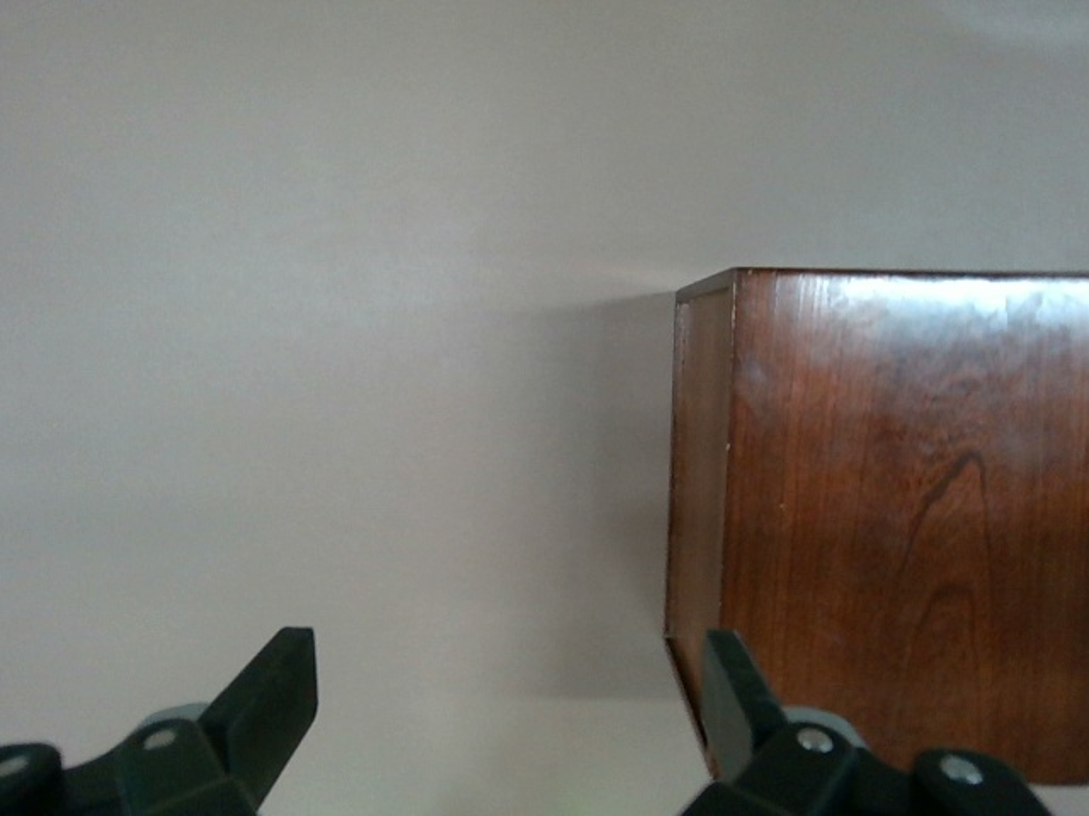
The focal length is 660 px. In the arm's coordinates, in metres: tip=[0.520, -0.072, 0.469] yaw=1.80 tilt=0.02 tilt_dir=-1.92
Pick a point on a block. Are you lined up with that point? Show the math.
Block: pixel (878, 483)
Spot straight below the gripper: (550, 442)
Gap right in the image ≈ 0.216 m
Gap up in the image ≈ -0.006 m
Image right, in the arm's axes = (cos(yaw), sin(yaw)) = (cos(1.80), sin(1.80)) = (-0.227, 0.974)
Image up, in the arm's axes = (-sin(yaw), cos(yaw)) = (-0.974, -0.227)
Move = gap right × image right + gap up × image up = 0.216 × (-0.227, 0.974) + (-0.006) × (-0.974, -0.227) = (-0.043, 0.212) m
Target = tip + move = (0.520, -0.072) + (-0.043, 0.212) = (0.477, 0.140) m
Length of the move = √((-0.043)² + 0.212²) = 0.216 m
Lined up (within 0.02 m)? 0.216 ≥ 0.02, so no
